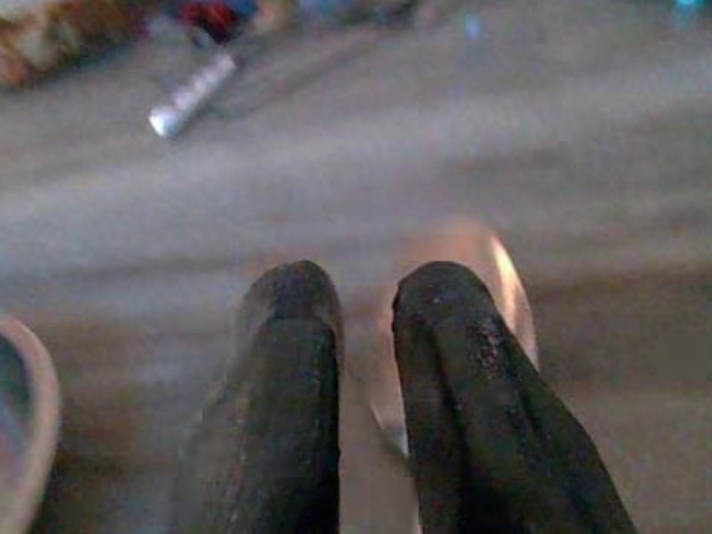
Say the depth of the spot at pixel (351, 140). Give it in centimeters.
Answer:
26.2 centimeters or so.
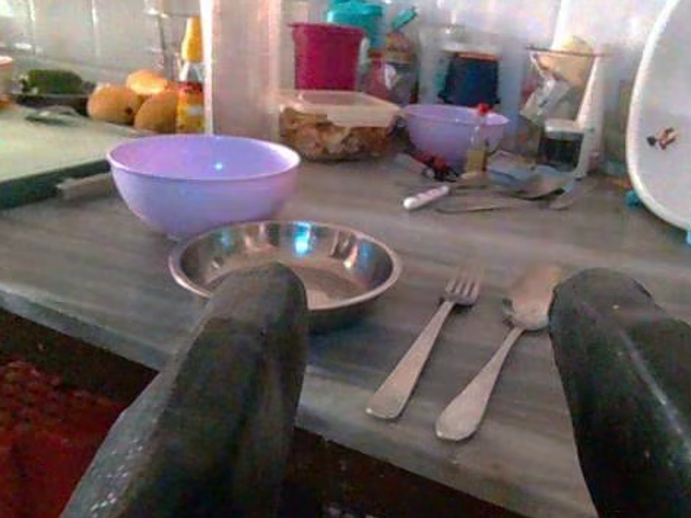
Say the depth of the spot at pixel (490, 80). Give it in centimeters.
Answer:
84.0 centimeters or so.
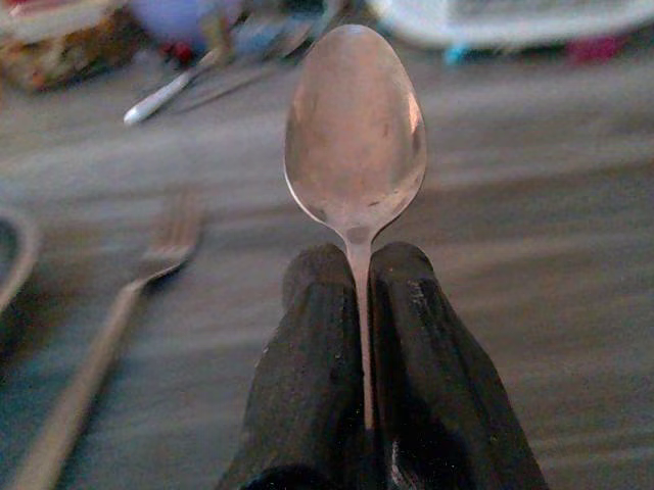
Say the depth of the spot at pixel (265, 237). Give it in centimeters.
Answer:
19.3 centimeters or so.
